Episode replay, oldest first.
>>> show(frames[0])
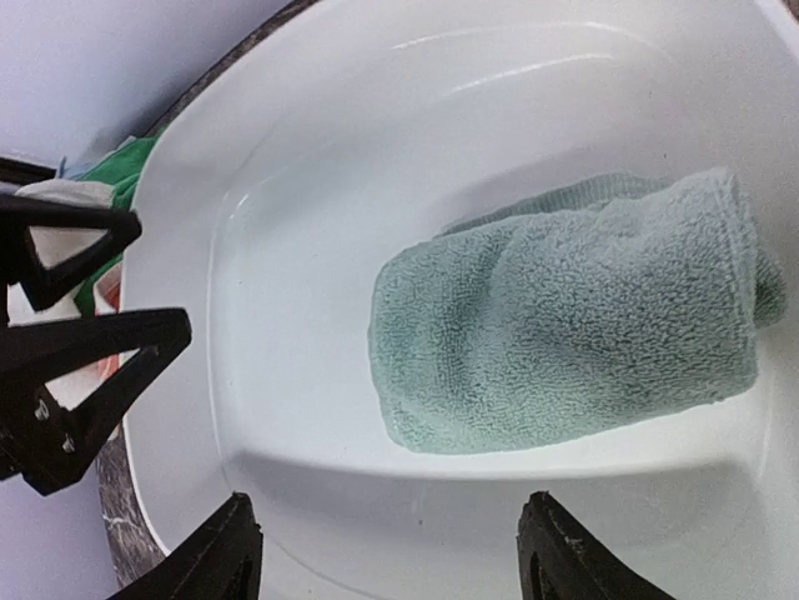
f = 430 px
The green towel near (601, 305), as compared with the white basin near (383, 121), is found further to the right in the image.
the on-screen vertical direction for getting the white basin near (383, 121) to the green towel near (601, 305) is down
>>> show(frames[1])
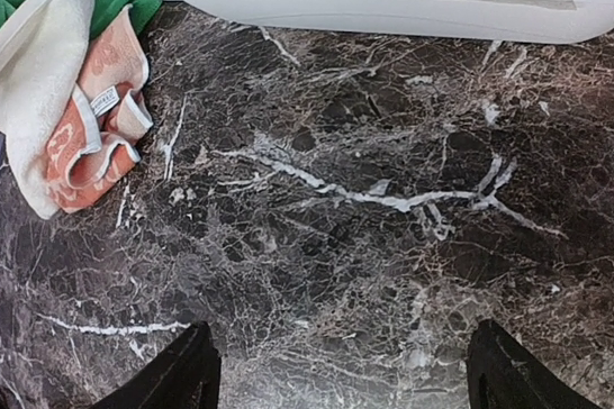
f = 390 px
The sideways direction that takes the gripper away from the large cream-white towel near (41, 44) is right.
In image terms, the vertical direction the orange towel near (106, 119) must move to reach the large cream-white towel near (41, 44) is up.
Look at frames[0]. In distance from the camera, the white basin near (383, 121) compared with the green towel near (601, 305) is farther.
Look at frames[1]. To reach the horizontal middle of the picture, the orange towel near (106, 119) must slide right.
